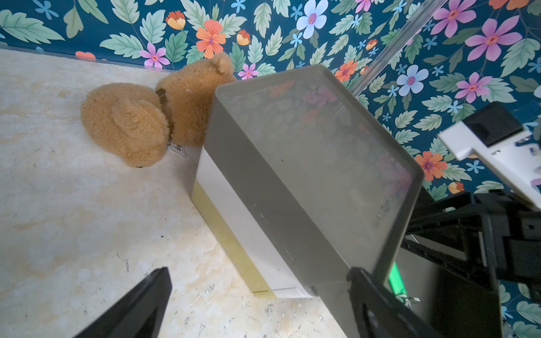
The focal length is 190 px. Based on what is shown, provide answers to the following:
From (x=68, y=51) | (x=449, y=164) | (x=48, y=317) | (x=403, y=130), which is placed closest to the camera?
(x=48, y=317)

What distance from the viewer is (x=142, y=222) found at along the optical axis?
27.9 cm

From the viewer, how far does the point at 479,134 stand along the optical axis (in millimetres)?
164

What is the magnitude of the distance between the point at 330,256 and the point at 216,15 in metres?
0.511

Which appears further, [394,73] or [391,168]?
[394,73]

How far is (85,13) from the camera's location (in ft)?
1.129

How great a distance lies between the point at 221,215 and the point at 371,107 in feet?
2.489

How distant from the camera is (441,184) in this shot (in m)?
0.625

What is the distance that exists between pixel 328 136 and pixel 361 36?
0.593 metres

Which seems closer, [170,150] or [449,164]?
[170,150]

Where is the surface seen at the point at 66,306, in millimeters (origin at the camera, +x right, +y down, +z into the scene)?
(-235, 149, 207)

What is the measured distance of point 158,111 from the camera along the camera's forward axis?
245 mm

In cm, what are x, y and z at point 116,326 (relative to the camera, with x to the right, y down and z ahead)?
(-5.0, 4.8, 5.9)

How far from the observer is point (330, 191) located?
0.173 meters

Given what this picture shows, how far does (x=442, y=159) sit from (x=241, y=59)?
678 millimetres

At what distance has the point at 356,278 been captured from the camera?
3.62 inches

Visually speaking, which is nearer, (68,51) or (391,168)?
(391,168)

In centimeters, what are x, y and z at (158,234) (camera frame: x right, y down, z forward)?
(-17.1, 9.3, 28.0)

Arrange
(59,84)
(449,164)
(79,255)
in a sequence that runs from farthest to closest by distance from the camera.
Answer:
(449,164) > (59,84) > (79,255)

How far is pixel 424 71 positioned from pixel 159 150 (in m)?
0.799

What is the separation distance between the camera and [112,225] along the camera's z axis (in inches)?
10.30

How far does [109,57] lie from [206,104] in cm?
31.1

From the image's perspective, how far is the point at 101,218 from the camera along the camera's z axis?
0.260 m
